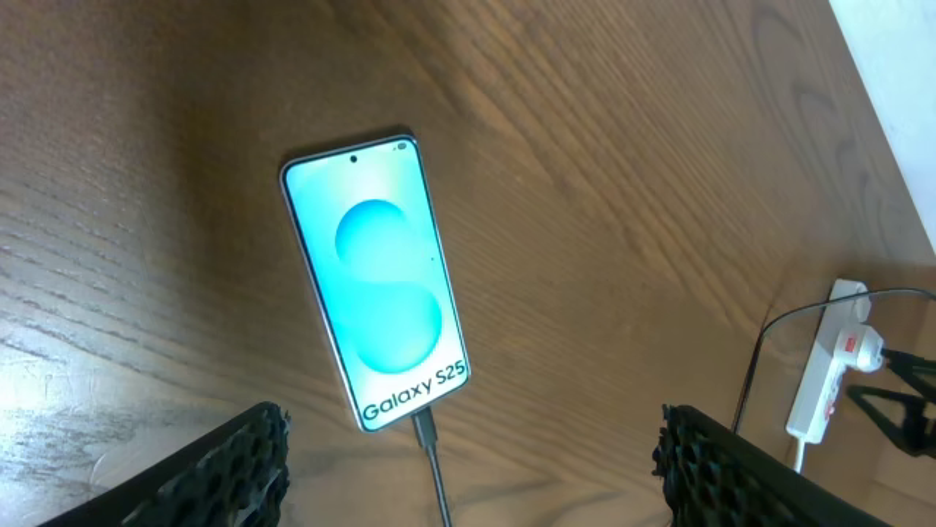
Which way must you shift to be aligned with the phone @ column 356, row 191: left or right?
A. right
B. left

B.

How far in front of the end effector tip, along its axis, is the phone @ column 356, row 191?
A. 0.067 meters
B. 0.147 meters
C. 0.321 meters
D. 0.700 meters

B.

